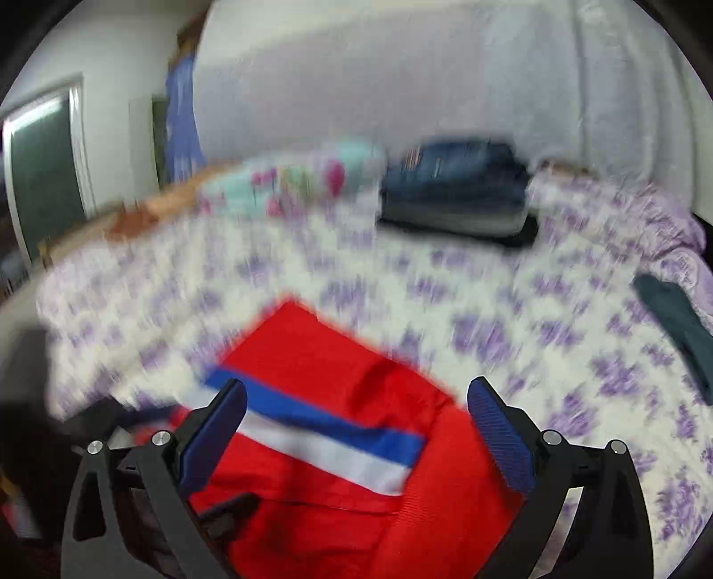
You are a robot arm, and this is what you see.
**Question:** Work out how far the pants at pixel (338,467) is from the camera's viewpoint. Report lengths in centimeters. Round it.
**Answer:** about 13 centimeters

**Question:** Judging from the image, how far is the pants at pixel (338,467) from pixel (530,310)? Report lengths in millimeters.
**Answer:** about 225 millimeters

